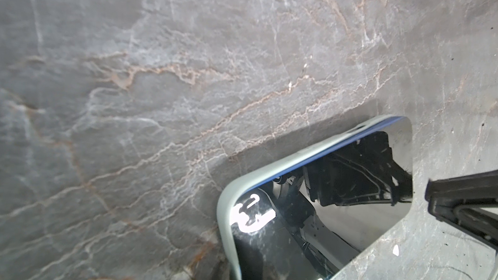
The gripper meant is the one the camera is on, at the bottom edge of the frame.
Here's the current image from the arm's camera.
Q1. Is the fingertip distance to the pale case seen at [223, 212] shorter than 5 cm? True or false?
A1. true

